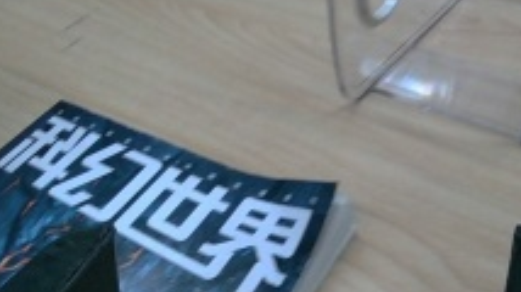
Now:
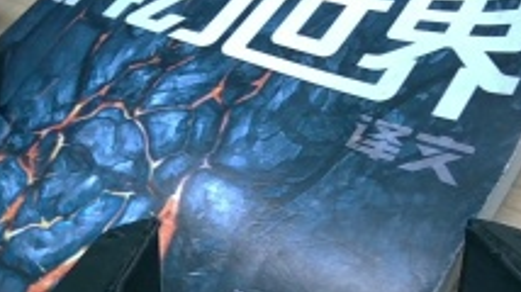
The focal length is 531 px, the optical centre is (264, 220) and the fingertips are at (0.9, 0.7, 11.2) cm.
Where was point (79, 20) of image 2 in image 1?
[14, 186]
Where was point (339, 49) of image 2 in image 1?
[189, 237]
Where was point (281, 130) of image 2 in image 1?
out of view
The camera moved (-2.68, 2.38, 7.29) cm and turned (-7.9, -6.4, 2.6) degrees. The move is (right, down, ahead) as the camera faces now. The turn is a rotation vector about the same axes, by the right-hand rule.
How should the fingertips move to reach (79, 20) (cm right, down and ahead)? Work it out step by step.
In image 1: (14, 186)
Lens distortion: small
Without the rotation = (14, 186) rotated by (7.9, 6.4, -2.6) degrees = (77, 124)
Parallax in y = 124 - 20 = 104 px
Pixels from centre = 124 - 220 = -96 px
Depth = (focal length * move down - pixels from centre * move ahead) / parallax = (531 * 2.38 - (-96) * 7.29) / 104 = (1263.78 - (-699.84)) / 104 = 1963.62 / 104 = 18.9 cm
Right of the camera = (x - centre x) * depth / focal length = (79 - 264) * 18.9 / 531 = -6.6 cm
Down from the camera = (y - centre y) * depth / focal length = (20 - 220) * 18.9 / 531 = -7.1 cm
From the fingertips = (right, down, depth) - fingertips = (-6.6, -7.1, 18.9) - (0.9, 0.7, 11.2) = (-7.5, -7.8, 7.7) cm
Would closing now pinch that exact spot? no
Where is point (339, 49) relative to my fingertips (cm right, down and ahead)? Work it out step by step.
In image 1: (189, 237)
Lens distortion: small
Without the rotation = (189, 237) rotated by (7.9, 6.4, -2.6) degrees = (248, 166)
Parallax in y = 166 - 49 = 117 px
Pixels from centre = 166 - 220 = -54 px
Depth = (focal length * move down - pixels from centre * move ahead) / parallax = (531 * 2.38 - (-54) * 7.29) / 117 = (1263.78 - (-393.66)) / 117 = 1657.44 / 117 = 14.2 cm
Right of the camera = (x - centre x) * depth / focal length = (339 - 264) * 14.2 / 531 = 2.0 cm
Down from the camera = (y - centre y) * depth / focal length = (49 - 220) * 14.2 / 531 = -4.6 cm
From the fingertips = (right, down, depth) - fingertips = (2.0, -4.6, 14.2) - (0.9, 0.7, 11.2) = (1.1, -5.3, 3.0) cm
Would closing now pinch that exact spot? no
